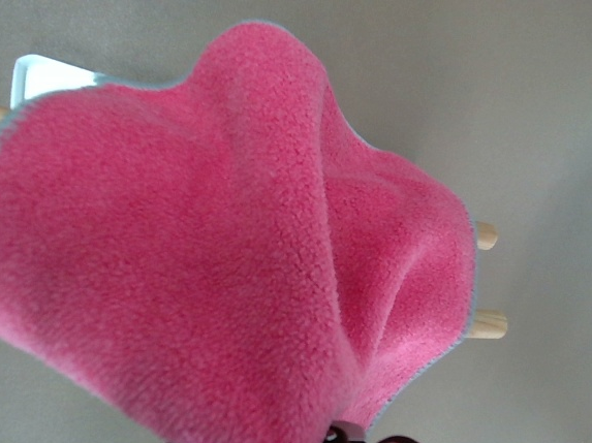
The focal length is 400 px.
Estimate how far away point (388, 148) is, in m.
0.274
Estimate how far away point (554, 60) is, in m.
0.304
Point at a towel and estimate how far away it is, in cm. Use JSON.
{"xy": [242, 273], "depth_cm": 10.5}
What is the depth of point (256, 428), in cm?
8.6
